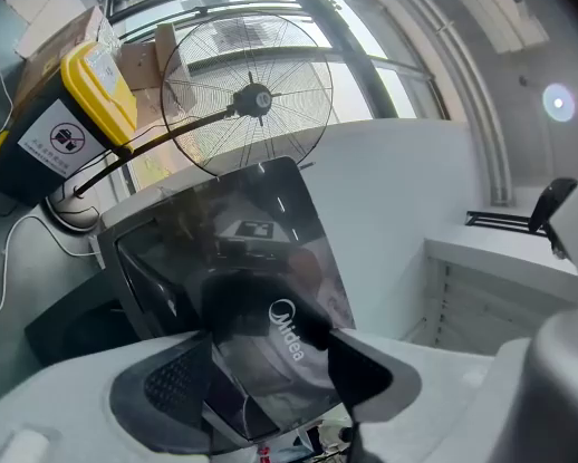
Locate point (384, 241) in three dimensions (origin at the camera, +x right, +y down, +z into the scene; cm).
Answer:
(80.4, 7.3, 132.8)

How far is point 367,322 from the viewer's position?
1387 mm

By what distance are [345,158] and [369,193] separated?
325 mm

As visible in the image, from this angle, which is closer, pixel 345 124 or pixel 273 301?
pixel 273 301

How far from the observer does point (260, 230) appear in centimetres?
9.3

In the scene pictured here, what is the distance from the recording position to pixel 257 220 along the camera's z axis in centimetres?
9.3

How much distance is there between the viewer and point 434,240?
4.667 ft

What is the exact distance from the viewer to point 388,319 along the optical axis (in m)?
1.48

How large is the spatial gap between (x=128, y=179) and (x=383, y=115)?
8.416 feet

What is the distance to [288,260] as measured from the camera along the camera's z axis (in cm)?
9.4

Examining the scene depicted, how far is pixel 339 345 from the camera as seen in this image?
0.07 meters

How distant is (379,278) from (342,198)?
2.603ft

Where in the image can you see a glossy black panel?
(247, 244)

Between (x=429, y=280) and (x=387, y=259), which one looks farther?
(x=429, y=280)

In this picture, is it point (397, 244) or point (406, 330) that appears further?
point (406, 330)

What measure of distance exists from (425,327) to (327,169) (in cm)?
243.8

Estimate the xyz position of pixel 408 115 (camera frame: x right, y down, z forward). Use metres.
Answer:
(1.577, -1.545, 1.764)

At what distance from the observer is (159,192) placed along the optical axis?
66.8 cm
